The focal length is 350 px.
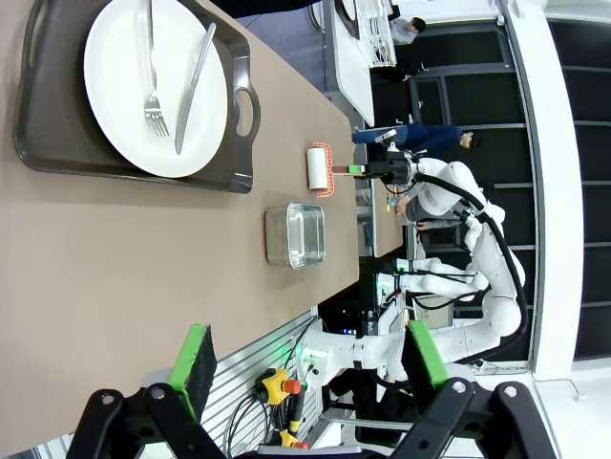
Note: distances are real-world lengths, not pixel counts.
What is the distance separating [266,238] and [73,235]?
1.248 ft

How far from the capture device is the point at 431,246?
188.23 inches

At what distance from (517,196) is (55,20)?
4.714 metres

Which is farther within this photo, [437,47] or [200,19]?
[437,47]

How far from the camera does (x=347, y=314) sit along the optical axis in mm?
2216

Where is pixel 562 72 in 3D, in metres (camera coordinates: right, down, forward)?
(3.330, -2.094, 3.223)

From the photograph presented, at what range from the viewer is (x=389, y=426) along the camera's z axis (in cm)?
112.3

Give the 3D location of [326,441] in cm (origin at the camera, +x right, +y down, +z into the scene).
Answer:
(8.4, 80.1, 118.6)

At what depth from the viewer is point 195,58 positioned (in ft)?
1.441

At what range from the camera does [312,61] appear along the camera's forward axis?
3071 millimetres

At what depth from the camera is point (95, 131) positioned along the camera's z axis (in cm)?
31.3

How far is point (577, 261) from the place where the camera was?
330.2 cm

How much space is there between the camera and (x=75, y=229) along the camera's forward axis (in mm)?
298

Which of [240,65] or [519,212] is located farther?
[519,212]

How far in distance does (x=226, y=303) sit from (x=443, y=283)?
1944 mm

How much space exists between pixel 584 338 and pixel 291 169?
4.710m

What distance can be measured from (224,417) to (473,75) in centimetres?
483.4

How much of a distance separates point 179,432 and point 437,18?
5.286 metres

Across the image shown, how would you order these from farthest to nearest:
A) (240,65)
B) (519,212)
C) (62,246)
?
(519,212) → (240,65) → (62,246)

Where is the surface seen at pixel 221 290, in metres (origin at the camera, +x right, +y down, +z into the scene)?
(-0.128, 0.085, 0.518)

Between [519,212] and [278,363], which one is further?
[519,212]

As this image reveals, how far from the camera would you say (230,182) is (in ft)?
1.759

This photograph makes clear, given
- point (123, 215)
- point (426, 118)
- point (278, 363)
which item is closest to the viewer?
point (123, 215)
